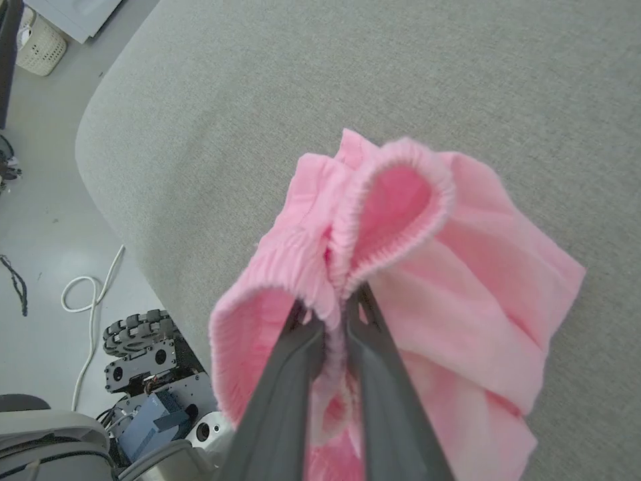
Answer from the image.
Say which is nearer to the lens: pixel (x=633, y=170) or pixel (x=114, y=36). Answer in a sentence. When pixel (x=633, y=170) and pixel (x=114, y=36) are compared by distance to the camera, the closer is pixel (x=633, y=170).
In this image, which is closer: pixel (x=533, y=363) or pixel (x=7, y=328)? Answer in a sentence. Of pixel (x=7, y=328) and pixel (x=533, y=363), the one nearer the lens is pixel (x=533, y=363).
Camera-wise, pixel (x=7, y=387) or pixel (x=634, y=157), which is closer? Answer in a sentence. Between pixel (x=7, y=387) and pixel (x=634, y=157), the one closer to the camera is pixel (x=634, y=157).
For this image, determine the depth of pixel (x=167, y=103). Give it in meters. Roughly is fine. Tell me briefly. The camera sees pixel (x=167, y=103) at a depth of 0.37 metres.
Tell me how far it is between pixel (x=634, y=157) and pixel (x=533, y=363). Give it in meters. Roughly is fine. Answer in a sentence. A straight line from pixel (x=634, y=157) to pixel (x=533, y=363) would be 0.14 metres long.
